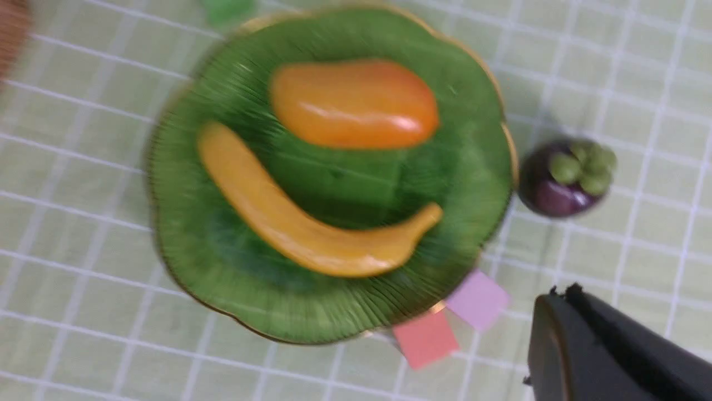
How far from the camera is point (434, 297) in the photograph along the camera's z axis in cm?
35.3

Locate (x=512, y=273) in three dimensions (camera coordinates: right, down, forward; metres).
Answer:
(0.113, 0.050, 0.392)

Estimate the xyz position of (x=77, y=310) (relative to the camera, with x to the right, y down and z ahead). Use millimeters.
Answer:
(-209, 73, 367)

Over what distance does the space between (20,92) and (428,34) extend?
31.6 cm

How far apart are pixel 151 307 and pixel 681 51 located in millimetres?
478

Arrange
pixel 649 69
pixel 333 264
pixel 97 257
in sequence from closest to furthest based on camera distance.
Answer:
pixel 333 264 → pixel 97 257 → pixel 649 69

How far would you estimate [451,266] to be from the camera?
36.4 centimetres

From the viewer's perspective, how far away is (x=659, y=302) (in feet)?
1.300

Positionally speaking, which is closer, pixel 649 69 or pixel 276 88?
pixel 276 88

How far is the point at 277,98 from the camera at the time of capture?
34.9 cm

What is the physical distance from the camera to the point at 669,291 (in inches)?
15.67

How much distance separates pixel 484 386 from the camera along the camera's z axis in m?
0.379

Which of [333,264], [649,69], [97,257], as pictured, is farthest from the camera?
[649,69]

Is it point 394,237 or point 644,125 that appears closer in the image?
point 394,237

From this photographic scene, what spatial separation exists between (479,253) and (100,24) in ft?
1.138

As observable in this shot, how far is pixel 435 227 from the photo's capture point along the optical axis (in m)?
0.368

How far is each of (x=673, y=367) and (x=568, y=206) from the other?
0.289 metres

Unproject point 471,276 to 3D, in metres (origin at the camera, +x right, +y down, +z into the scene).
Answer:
(0.076, 0.048, 0.364)

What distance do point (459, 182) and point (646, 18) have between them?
228 millimetres

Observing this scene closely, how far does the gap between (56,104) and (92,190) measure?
0.246ft

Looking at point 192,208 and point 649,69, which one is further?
point 649,69

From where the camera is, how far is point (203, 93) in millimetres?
362

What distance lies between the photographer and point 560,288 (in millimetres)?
393
